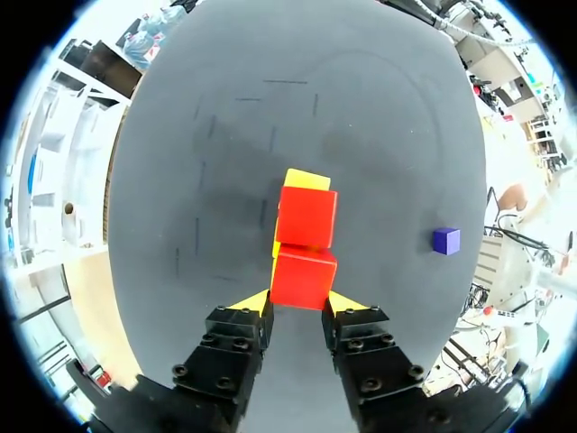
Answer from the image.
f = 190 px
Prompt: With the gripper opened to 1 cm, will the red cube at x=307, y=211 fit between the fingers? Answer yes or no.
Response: no

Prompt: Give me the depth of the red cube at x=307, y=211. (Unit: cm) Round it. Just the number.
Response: 10

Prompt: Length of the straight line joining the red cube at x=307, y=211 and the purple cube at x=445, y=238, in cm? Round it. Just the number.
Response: 21

